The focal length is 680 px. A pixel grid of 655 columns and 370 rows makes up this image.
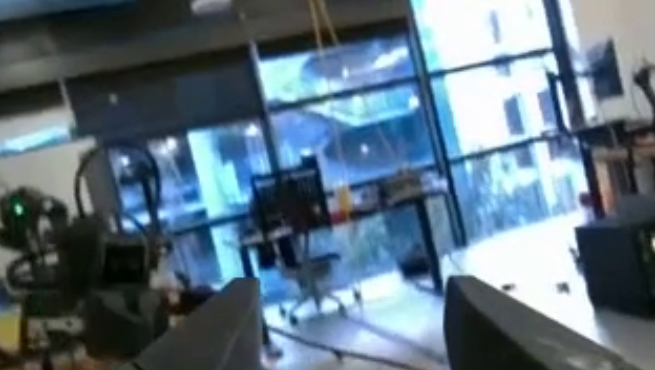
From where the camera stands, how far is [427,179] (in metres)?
4.917

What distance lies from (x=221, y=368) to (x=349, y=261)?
4.695 metres

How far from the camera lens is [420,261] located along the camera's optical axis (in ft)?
15.936

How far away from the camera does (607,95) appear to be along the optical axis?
478.2 cm

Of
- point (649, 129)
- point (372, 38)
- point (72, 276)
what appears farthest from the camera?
point (372, 38)

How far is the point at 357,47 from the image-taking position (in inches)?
192.52

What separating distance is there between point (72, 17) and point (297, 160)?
1742 mm

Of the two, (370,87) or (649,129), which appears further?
(370,87)

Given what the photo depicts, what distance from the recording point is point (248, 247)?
459.0cm

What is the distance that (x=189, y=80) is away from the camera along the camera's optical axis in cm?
459.1

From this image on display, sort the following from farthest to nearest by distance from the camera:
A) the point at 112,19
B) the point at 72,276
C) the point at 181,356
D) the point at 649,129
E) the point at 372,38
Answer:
the point at 372,38 → the point at 112,19 → the point at 649,129 → the point at 72,276 → the point at 181,356

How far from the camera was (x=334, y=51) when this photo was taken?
15.908ft

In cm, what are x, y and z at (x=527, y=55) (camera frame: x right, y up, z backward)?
(146.8, 94.8, -509.0)

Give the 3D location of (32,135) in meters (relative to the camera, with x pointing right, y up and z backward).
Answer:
(-1.878, 0.314, -4.277)

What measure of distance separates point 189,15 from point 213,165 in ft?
3.332

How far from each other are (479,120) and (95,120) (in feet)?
8.808

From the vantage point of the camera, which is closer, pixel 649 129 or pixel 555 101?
pixel 649 129

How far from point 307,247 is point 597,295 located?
1.843 m

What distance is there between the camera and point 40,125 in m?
4.299

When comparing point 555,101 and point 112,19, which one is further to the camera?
point 555,101

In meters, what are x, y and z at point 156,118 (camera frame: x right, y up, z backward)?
(-1.141, 0.439, -4.516)

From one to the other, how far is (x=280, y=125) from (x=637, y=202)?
2280mm

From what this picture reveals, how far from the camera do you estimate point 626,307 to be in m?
3.614
